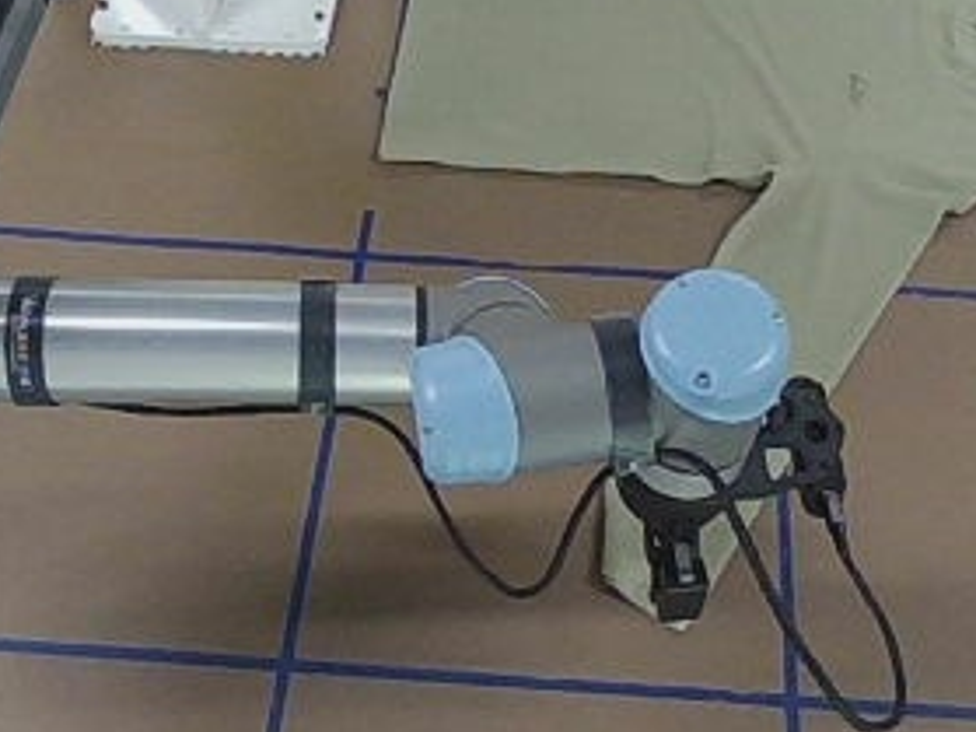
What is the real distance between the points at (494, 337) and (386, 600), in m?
0.46
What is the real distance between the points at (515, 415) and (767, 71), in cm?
84.7
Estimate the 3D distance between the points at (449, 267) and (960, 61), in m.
0.61
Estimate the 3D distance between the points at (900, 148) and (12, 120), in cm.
92.0
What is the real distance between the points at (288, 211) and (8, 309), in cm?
56.0
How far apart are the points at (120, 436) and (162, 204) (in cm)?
26.2
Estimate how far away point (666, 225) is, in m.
1.27
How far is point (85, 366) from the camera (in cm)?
73.9
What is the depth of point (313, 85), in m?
1.38
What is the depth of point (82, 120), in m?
1.35
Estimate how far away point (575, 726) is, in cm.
99.3
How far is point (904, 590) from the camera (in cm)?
106.1
